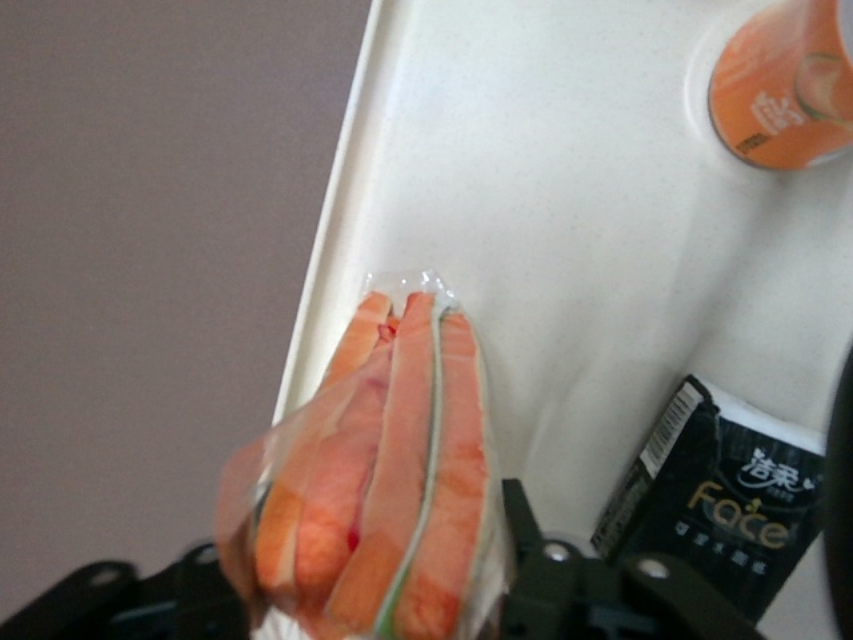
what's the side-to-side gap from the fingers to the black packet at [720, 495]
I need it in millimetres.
For the black packet at [720, 495]: 98 mm right.

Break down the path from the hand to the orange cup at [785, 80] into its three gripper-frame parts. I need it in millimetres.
98 mm right, 116 mm up and 13 mm back, relative to the hand.

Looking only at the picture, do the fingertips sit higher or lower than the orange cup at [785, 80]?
The fingertips are lower in the picture.

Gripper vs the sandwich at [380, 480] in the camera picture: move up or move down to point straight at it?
Up, in its own frame.

